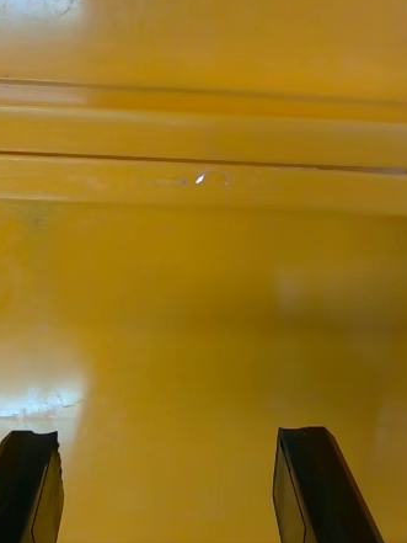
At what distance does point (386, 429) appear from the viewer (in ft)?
0.953

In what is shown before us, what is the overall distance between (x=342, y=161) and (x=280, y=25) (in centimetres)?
8.0

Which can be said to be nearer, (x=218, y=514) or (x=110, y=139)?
(x=110, y=139)

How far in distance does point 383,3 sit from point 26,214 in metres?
0.184

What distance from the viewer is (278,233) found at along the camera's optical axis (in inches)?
9.30

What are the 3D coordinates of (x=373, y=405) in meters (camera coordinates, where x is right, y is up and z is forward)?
(0.094, -0.074, 0.283)

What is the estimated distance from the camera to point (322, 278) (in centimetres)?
24.9

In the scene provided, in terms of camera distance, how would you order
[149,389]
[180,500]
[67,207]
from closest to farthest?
1. [67,207]
2. [149,389]
3. [180,500]

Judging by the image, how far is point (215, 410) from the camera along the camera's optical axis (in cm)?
27.3

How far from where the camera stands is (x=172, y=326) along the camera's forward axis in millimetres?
250

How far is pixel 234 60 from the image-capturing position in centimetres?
20.2

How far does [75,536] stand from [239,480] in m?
0.103

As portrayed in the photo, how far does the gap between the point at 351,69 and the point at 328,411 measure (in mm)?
181

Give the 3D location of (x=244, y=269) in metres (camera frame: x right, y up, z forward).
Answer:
(0.020, 0.002, 0.242)

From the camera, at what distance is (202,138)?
0.152 m

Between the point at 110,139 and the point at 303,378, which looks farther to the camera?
the point at 303,378

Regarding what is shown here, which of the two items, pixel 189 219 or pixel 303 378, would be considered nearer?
pixel 189 219

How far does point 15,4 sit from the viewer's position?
0.184 metres

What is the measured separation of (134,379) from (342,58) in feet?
0.613

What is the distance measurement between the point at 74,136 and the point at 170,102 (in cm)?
6.5

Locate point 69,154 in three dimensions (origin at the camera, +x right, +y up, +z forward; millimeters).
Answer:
(-43, 37, 150)

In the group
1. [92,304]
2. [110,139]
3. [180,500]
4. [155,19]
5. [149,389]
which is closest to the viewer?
[110,139]

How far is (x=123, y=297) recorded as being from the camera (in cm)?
24.1
